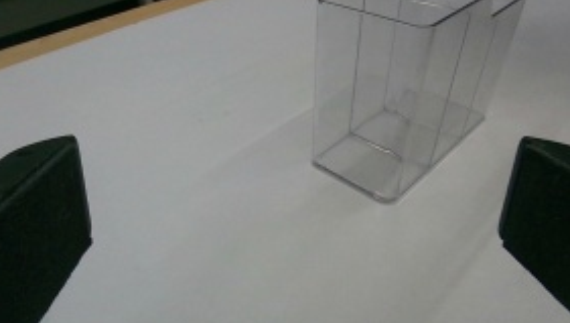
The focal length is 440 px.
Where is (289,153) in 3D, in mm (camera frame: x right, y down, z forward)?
(2, -5, 291)

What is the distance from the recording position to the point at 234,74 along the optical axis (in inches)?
15.02

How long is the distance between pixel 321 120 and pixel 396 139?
0.149ft

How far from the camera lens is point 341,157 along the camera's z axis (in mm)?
261

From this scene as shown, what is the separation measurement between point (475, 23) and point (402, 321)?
14.8 cm

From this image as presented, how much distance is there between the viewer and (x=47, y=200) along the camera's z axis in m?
0.077

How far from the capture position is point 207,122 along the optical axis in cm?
32.2

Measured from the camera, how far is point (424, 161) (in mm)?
260

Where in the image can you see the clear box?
[410, 82]

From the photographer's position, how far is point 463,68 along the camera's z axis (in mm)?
238

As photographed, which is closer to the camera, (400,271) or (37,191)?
(37,191)

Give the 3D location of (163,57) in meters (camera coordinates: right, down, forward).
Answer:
(-0.115, -0.097, 0.410)

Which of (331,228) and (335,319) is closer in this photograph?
(335,319)

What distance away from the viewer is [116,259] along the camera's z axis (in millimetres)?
222

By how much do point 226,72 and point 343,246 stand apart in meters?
0.216

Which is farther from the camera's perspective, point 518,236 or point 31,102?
point 31,102

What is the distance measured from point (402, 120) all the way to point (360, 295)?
8.7cm

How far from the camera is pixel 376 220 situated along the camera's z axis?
0.797 feet
